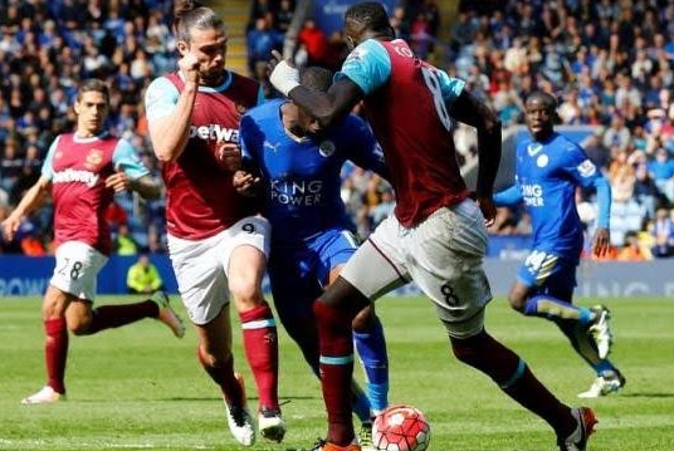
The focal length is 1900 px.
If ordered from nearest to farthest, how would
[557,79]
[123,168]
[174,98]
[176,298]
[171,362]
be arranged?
[174,98], [123,168], [171,362], [176,298], [557,79]

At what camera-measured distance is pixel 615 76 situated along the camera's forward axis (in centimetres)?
4182

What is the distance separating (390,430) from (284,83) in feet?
6.30

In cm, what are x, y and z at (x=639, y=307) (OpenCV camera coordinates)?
(494, 134, 3108)

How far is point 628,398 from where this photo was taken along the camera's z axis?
15243 millimetres

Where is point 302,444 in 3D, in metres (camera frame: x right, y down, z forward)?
(-0.21, 1.34, 11.59)

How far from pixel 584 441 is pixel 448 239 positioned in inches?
49.0

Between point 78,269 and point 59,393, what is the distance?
1.01m

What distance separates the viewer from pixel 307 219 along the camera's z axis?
11.1 m

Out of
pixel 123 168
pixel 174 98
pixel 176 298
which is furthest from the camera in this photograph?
pixel 176 298

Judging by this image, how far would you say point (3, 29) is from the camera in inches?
1552

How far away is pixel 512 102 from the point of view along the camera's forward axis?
133 feet

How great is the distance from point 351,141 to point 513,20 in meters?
33.5

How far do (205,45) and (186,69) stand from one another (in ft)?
1.08

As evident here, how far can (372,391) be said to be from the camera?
1119cm

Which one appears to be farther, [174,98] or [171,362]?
[171,362]

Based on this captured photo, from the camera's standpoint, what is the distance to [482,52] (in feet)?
140

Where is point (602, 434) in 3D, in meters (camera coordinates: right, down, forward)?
(1.71, 1.34, 12.22)

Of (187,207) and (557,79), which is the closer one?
(187,207)

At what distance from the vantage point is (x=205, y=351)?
11.6 metres

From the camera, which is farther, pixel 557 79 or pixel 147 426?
pixel 557 79

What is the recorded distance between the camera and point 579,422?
31.5 feet

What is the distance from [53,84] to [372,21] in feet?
96.2
